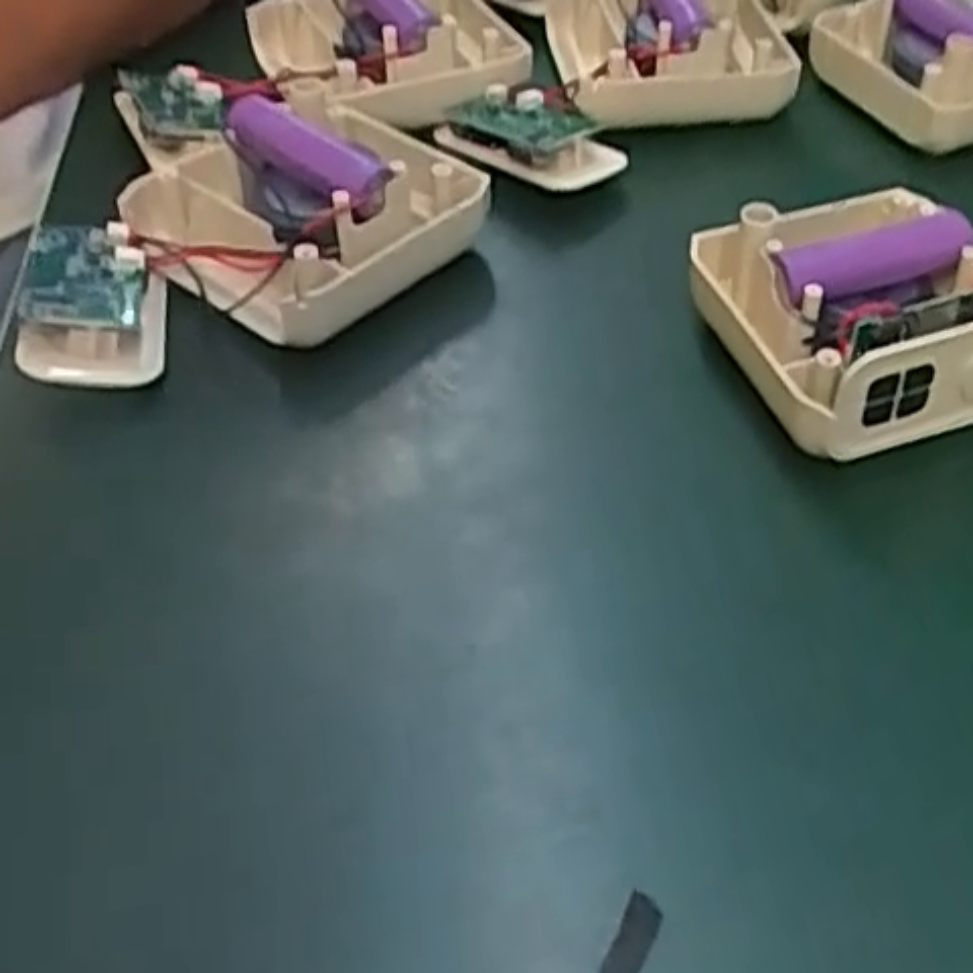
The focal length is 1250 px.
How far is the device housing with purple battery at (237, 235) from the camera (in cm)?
42.1
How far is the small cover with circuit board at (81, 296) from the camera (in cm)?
38.7
